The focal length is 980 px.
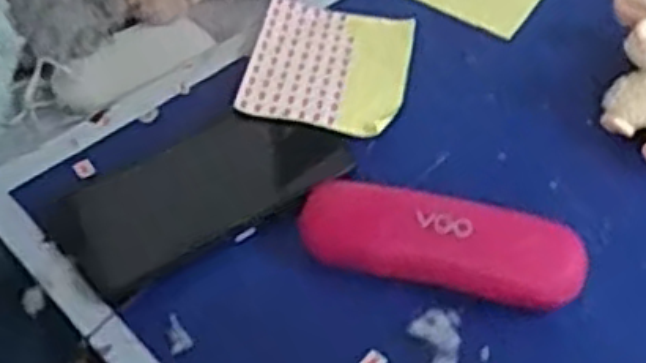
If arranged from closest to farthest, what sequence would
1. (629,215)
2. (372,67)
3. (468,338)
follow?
(468,338) → (629,215) → (372,67)

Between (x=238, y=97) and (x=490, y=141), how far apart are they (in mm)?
157

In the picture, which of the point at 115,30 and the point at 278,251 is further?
the point at 115,30

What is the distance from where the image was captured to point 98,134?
0.590 m

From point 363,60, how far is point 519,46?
0.114m

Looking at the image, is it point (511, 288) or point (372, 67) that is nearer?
point (511, 288)

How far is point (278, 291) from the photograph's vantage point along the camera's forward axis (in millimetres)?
521

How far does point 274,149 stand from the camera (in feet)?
1.888

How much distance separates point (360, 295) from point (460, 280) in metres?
0.054

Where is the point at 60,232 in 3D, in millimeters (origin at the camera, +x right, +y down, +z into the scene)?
(-145, 28, 539)

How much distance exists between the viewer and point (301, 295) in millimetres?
519

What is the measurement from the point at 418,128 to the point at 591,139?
10.8cm

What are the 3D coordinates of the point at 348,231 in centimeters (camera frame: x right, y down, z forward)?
(1.4, 2.6, 52.2)

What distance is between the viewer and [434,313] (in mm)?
511

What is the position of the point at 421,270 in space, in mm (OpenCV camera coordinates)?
(52, 47, 520)

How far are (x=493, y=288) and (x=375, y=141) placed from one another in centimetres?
12.0

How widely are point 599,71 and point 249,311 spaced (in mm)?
282

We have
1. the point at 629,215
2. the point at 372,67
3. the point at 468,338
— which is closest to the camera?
the point at 468,338

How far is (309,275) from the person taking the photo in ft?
1.723

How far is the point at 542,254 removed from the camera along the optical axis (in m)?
0.509

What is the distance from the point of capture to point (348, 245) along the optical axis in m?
0.522

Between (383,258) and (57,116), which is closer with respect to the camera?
(383,258)

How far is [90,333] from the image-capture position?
50.2 centimetres
